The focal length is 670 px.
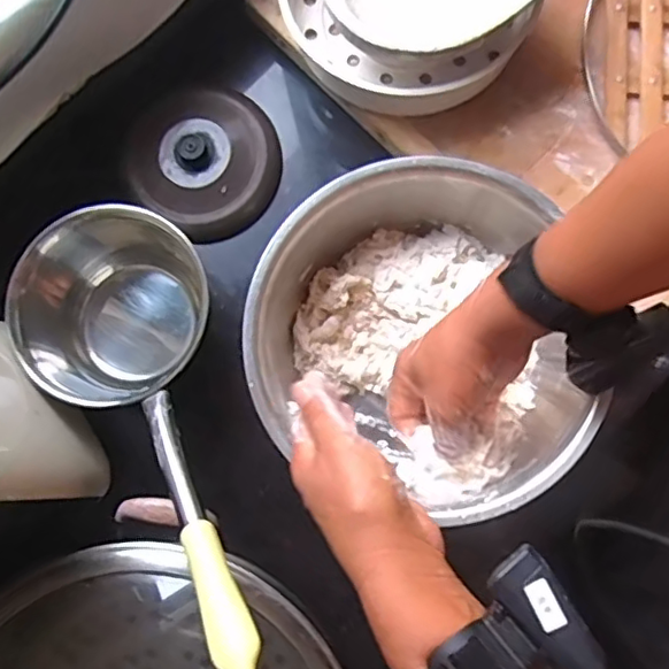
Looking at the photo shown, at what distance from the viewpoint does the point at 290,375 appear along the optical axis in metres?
0.58

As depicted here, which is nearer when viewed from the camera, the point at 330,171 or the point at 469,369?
the point at 469,369

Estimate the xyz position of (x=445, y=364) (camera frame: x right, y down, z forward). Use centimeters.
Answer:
(7.6, 2.1, 45.9)

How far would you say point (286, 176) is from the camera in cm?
63.2

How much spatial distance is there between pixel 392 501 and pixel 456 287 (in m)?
0.23

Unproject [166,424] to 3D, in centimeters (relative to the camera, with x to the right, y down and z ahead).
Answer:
(-12.4, 6.7, 49.7)

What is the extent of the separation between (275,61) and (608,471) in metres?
0.51

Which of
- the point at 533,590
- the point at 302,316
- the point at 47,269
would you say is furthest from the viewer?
the point at 302,316

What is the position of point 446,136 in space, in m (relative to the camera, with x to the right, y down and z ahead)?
(0.098, -0.173, 0.587)

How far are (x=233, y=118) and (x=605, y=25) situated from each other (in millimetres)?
338

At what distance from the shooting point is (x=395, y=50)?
506 mm

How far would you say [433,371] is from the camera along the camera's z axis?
0.47m

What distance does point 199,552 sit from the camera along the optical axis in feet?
1.42

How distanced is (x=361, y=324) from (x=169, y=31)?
1.069 feet

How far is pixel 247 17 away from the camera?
0.63 metres

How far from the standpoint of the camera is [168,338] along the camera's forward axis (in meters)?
0.60

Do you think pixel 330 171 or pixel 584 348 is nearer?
pixel 584 348

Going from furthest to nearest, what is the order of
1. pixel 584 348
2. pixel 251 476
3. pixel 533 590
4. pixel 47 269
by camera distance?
pixel 251 476 → pixel 47 269 → pixel 584 348 → pixel 533 590

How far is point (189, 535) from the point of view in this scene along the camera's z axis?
441 millimetres

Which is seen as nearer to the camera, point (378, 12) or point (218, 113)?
point (378, 12)

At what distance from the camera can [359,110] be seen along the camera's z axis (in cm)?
59.9

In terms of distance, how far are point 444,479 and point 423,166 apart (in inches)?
9.53

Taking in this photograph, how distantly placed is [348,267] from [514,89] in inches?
8.26
